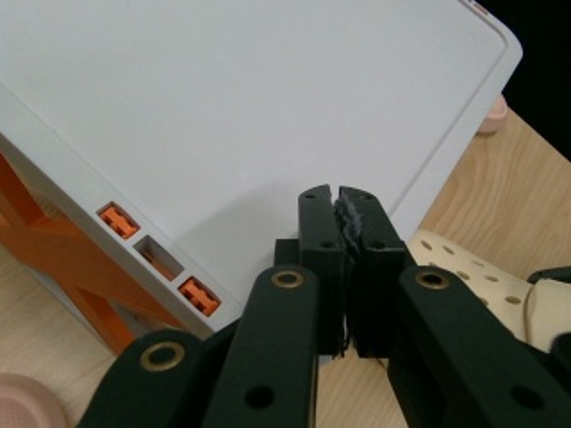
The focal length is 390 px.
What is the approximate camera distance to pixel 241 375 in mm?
51

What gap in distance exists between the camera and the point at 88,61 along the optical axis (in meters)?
0.115

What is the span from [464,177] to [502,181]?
0.186ft

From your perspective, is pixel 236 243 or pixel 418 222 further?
pixel 418 222

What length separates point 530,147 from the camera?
0.494 meters

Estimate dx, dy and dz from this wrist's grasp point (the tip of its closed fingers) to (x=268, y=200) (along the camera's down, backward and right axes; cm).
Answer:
(-0.6, -0.3, -1.8)

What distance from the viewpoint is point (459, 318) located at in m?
0.061

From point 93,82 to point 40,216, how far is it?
0.061 metres

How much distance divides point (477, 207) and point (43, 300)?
38.9 cm

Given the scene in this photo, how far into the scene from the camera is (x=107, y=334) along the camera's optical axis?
0.191m

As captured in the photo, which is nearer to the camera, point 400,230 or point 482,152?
point 400,230

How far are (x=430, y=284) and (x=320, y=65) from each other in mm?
108

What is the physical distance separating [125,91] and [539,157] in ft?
1.747

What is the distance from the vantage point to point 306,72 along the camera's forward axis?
14.7cm

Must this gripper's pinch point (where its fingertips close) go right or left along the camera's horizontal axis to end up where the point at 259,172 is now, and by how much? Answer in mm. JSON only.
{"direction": "left", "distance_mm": 21}

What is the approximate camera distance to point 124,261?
95mm

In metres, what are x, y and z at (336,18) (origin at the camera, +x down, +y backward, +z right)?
(-0.086, -0.170, 0.023)

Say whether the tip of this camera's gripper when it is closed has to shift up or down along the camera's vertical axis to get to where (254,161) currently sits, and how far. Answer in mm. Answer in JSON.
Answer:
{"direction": "up", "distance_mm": 18}

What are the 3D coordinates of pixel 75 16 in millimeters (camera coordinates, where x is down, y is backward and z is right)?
(-61, -121, -65)

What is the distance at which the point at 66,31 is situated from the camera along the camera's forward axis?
4.61 inches

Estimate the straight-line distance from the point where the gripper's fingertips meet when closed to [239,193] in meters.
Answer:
0.027

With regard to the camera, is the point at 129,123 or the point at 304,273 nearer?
the point at 304,273

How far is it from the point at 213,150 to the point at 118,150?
26 mm

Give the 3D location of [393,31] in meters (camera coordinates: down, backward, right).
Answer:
(-0.087, -0.182, 0.051)

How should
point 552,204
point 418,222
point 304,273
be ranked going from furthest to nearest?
point 552,204
point 418,222
point 304,273

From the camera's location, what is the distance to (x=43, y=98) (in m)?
0.104

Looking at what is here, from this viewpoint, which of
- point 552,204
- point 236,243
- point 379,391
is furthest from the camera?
point 552,204
